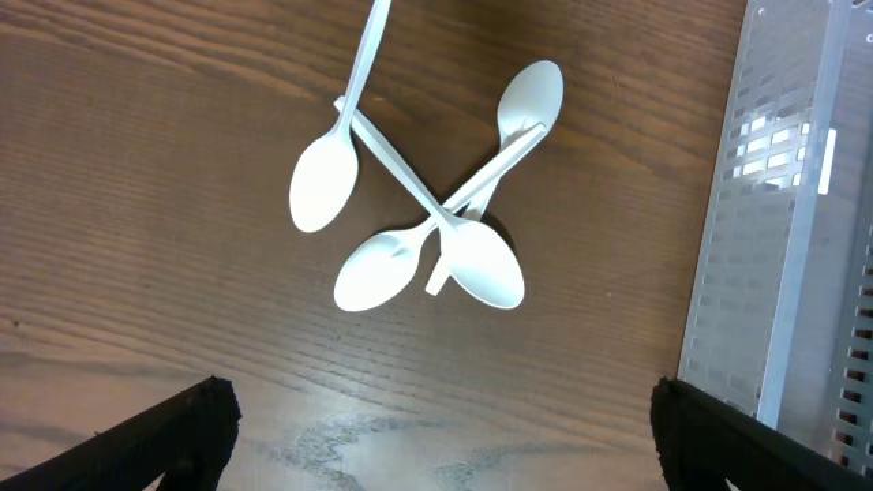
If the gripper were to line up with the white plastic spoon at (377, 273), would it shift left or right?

left

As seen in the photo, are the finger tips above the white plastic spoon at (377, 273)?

no

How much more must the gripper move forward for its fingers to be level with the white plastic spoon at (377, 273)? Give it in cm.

~16.6 cm

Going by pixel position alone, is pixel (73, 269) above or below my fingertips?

above

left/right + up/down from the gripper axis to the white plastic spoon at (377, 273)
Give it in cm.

3.7 cm left and 6.3 cm down

